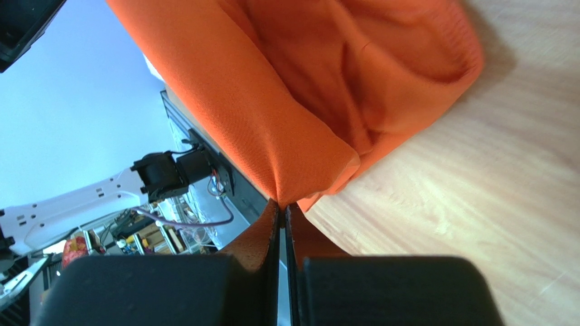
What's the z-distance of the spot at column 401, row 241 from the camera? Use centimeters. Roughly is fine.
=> about 25 cm
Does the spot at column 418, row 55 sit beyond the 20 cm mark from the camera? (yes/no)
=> no
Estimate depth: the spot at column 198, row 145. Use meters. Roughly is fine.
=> about 0.64 m
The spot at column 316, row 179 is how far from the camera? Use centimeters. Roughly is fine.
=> about 14 cm
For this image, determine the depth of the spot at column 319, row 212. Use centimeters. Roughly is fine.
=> about 34 cm
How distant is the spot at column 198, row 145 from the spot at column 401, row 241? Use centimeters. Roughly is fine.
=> about 50 cm
